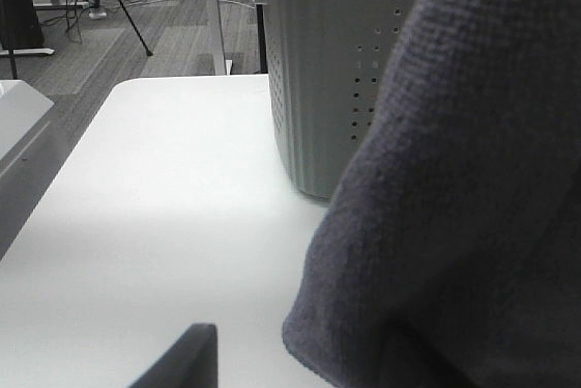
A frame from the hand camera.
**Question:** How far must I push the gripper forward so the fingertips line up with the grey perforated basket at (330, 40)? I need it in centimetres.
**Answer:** Approx. 21.6 cm.

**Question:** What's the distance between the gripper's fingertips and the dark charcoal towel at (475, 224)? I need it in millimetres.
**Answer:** Looks like 50 mm.

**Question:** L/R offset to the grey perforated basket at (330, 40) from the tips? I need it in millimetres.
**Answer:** Just about 24 mm right.

